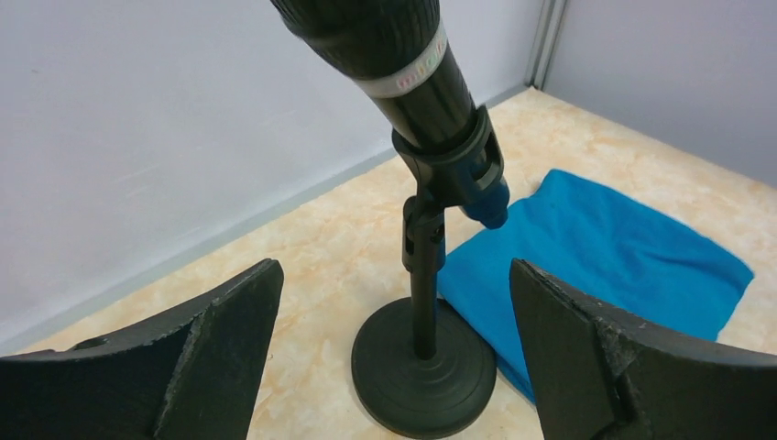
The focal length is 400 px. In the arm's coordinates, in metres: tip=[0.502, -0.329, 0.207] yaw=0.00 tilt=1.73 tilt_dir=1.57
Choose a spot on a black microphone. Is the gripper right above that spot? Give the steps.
Black microphone: pixel (378, 38)
Going straight down, the gripper lands: below the picture
Error right in the picture ≈ -0.003 m
Error up in the picture ≈ 0.014 m
Picture right, in the arm's axes = (cos(yaw), sin(yaw)) = (cos(0.00), sin(0.00)) = (1.000, 0.000)
Picture up, in the arm's axes = (-sin(yaw), cos(yaw)) = (0.000, 1.000)
Move = error right × picture right + error up × picture up = -0.003 × (1.000, 0.000) + 0.014 × (0.000, 1.000) = (-0.003, 0.014) m
New position = tip + move = (0.502, -0.329) + (-0.003, 0.014) = (0.499, -0.315) m
Length of the move = √((-0.003)² + 0.014²) = 0.014 m
Lined up (within 0.02 m)? 0.014 < 0.02, so yes
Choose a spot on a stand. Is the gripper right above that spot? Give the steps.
Stand: pixel (421, 357)
Going straight down, the gripper lands: below the picture
Error right in the picture ≈ 0.017 m
Error up in the picture ≈ 0.055 m
Picture right, in the arm's axes = (cos(yaw), sin(yaw)) = (cos(0.00), sin(0.00)) = (1.000, 0.000)
Picture up, in the arm's axes = (-sin(yaw), cos(yaw)) = (0.000, 1.000)
Move = error right × picture right + error up × picture up = 0.017 × (1.000, 0.000) + 0.055 × (0.000, 1.000) = (0.017, 0.055) m
New position = tip + move = (0.502, -0.329) + (0.017, 0.055) = (0.519, -0.274) m
Length of the move = √(0.017² + 0.055²) = 0.058 m
Lined up (within 0.02 m)? 0.058 ≥ 0.02, so no
